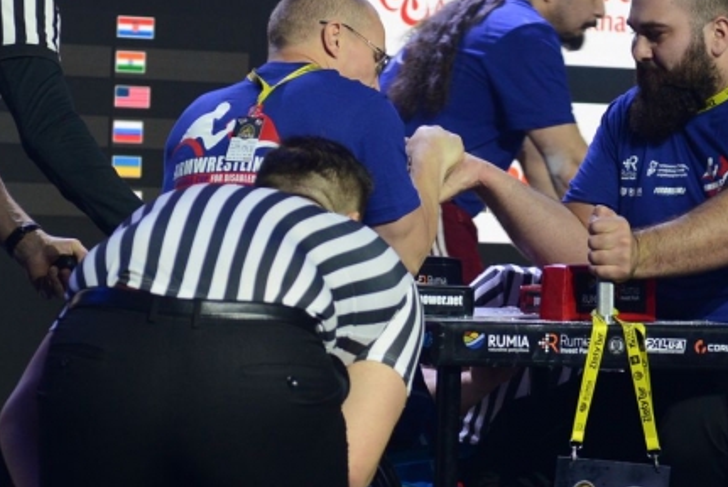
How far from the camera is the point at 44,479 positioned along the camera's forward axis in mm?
4486

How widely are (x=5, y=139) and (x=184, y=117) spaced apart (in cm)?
246

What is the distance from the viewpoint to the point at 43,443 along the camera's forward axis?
177 inches

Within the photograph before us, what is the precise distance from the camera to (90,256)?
4.60 meters

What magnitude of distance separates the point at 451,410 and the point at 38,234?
1284 millimetres

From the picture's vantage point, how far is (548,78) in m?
8.33

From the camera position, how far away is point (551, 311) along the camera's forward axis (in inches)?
236

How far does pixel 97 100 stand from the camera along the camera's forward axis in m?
8.99

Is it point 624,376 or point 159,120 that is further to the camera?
point 159,120

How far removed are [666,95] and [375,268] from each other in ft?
6.95

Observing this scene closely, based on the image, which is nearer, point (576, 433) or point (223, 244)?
point (223, 244)

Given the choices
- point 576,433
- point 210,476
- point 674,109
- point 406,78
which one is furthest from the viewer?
point 406,78

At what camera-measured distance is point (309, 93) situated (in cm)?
622

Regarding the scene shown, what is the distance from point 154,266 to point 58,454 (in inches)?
10.4

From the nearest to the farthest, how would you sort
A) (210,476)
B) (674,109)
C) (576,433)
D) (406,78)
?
1. (210,476)
2. (576,433)
3. (674,109)
4. (406,78)

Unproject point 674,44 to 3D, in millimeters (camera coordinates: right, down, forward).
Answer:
(580, -370, 6555)

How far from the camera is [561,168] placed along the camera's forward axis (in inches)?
333

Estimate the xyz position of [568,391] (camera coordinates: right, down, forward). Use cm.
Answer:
(37, 27, 637)

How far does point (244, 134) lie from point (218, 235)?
1665 millimetres

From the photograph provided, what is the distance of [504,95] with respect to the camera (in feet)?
27.3

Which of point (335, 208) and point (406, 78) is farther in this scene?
point (406, 78)

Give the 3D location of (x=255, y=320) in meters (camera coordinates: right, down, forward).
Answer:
(-0.14, 0.10, 4.40)

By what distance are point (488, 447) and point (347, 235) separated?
193 cm
